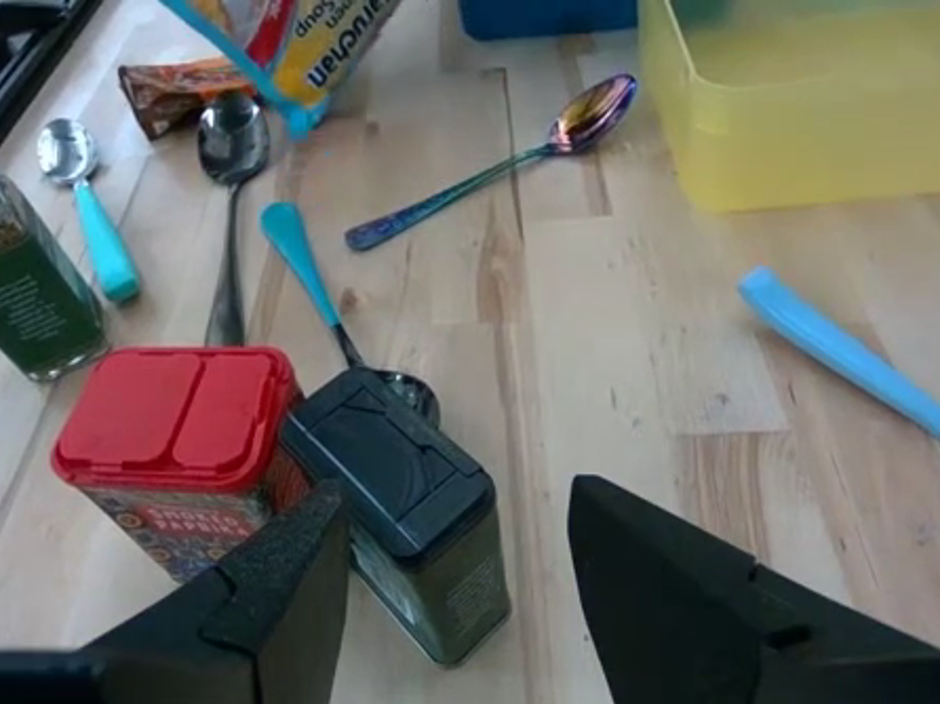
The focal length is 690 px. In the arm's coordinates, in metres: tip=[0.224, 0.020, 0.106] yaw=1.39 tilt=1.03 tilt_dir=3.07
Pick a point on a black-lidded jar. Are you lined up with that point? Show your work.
Black-lidded jar: at (403, 517)
Spot straight below the gripper: (506, 702)
Error right in the picture ≈ -0.017 m
Error up in the picture ≈ 0.020 m
Picture right, in the arm's axes = (cos(yaw), sin(yaw)) = (cos(1.39), sin(1.39)) = (0.180, 0.984)
Picture up, in the arm's axes = (-sin(yaw), cos(yaw)) = (-0.984, 0.180)
Move = error right · picture right + error up · picture up = -0.017 · (0.180, 0.984) + 0.020 · (-0.984, 0.180) = (-0.023, -0.013) m
Target = tip + move = (0.224, 0.020) + (-0.023, -0.013) = (0.201, 0.007) m
Distance to move = √((-0.023)² + (-0.013)²) = 0.026 m
Lined up (within 0.02 m)? 0.026 ≥ 0.02, so no
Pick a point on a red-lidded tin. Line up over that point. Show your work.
Red-lidded tin: at (175, 456)
Spot straight below the gripper: (506, 702)
Error right in the picture ≈ -0.078 m
Error up in the picture ≈ 0.045 m
Picture right, in the arm's axes = (cos(yaw), sin(yaw)) = (cos(1.39), sin(1.39)) = (0.180, 0.984)
Picture up, in the arm's axes = (-sin(yaw), cos(yaw)) = (-0.984, 0.180)
Move = error right · picture right + error up · picture up = -0.078 · (0.180, 0.984) + 0.045 · (-0.984, 0.180) = (-0.058, -0.069) m
Target = tip + move = (0.224, 0.020) + (-0.058, -0.069) = (0.166, -0.049) m
Distance to move = √((-0.058)² + (-0.069)²) = 0.090 m
Already lined up (within 0.02 m)? 0.090 ≥ 0.02, so no
